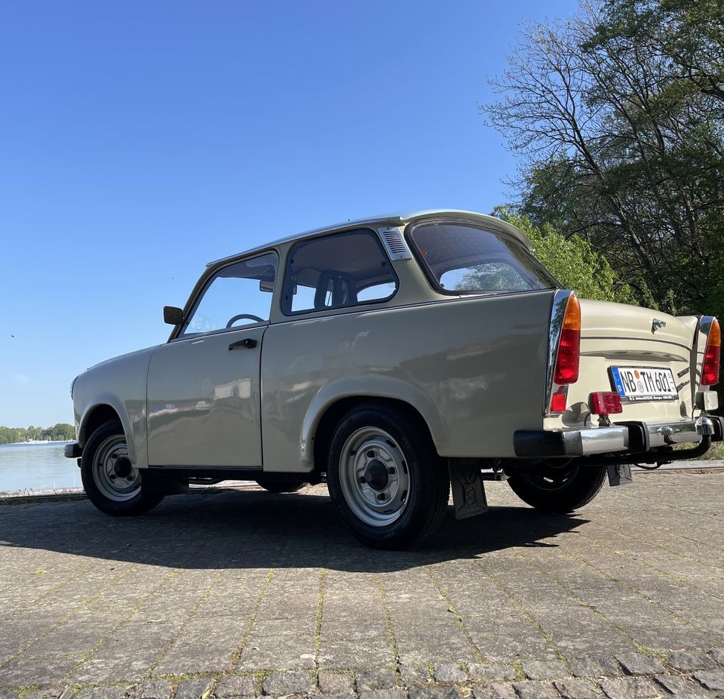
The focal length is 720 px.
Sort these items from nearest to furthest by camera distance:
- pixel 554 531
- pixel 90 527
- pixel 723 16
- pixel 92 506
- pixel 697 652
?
1. pixel 697 652
2. pixel 554 531
3. pixel 90 527
4. pixel 92 506
5. pixel 723 16

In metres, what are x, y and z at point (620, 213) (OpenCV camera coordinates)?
(9.88, -5.21, 27.53)

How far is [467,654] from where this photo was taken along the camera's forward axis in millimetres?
2500

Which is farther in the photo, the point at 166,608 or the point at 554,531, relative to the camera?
the point at 554,531

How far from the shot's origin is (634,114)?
88.6ft

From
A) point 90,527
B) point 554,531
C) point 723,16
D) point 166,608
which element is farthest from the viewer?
point 723,16

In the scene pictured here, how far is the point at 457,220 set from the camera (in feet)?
15.7

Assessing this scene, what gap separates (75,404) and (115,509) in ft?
3.61

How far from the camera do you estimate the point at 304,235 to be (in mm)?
5078

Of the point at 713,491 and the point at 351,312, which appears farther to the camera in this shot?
the point at 713,491

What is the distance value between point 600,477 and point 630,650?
2.97m

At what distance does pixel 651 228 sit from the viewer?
2761 centimetres

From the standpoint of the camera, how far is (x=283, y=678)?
2.32 meters

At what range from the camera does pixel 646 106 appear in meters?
25.8

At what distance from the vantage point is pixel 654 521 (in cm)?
519

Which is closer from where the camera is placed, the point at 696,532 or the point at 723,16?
the point at 696,532

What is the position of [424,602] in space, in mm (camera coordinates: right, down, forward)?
(279, 1117, 3189)

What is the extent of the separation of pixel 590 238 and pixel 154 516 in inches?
984

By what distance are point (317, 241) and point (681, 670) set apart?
11.5 ft

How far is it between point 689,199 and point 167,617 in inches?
1065

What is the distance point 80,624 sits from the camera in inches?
120

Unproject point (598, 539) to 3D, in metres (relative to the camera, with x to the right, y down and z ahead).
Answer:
(1.51, 1.22, 4.61)

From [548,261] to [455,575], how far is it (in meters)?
18.2
